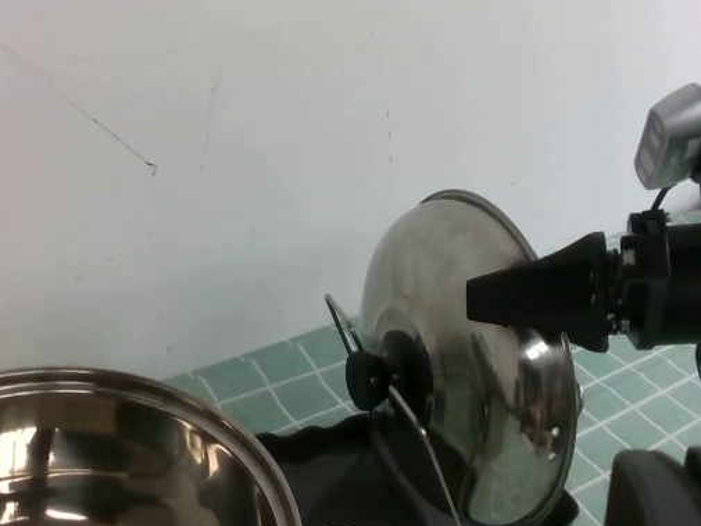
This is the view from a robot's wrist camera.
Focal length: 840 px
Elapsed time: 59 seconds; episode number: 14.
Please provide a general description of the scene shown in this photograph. The photograph shows a shiny metal vessel and a round, see-through lid near a black surface, with green tiles and a marked white wall behind them. A black mechanical gripper reaches in from the right and meets the lid, which is tilted on its side.
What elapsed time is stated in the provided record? The stated elapsed time is 59 seconds.
I want to know how far the spot at <36, 419> is from the camera. A rough figure will do. Say it as you would aloud. forty-seven centimetres
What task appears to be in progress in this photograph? A mechanical gripper appears to be handling the lid of a piece of cookware.
Say how far the point near <328, 487> is from the lid near <503, 425>. A rough figure will do. Say it as you would aloud. twenty centimetres
Report the depth value at the point near <328, 487>. A rough figure will do. Say it as you would aloud. sixty centimetres
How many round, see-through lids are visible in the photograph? There is one round, see-through lid visible.
